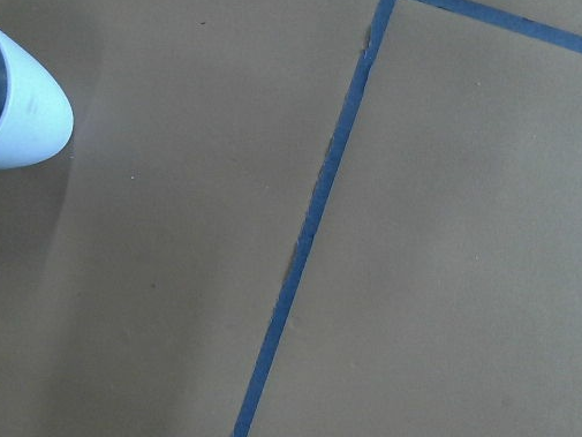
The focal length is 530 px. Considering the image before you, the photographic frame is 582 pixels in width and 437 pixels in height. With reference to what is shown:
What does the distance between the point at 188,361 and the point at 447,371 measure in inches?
6.76

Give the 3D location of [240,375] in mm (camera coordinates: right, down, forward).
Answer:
(-34, 105, 353)

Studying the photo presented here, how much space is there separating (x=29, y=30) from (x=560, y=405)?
42.8 centimetres

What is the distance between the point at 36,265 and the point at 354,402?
0.762 ft

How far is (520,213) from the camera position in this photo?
0.353 metres

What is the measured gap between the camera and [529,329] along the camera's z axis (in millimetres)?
355

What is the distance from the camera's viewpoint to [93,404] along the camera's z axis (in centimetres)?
35.2

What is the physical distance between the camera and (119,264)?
0.351 meters

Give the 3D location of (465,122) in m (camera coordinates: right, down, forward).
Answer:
(0.112, -0.061, 0.352)

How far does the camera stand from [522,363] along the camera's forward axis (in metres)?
0.355

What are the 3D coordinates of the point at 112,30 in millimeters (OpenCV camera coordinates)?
(-118, -124, 348)

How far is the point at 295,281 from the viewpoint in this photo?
1.156 feet

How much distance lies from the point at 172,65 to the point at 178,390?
0.216 m

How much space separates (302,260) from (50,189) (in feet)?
0.575

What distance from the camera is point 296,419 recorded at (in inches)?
13.93

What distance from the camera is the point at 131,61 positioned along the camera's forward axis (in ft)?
1.143

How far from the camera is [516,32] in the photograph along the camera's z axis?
35.1cm

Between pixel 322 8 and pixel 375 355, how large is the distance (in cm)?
22.9
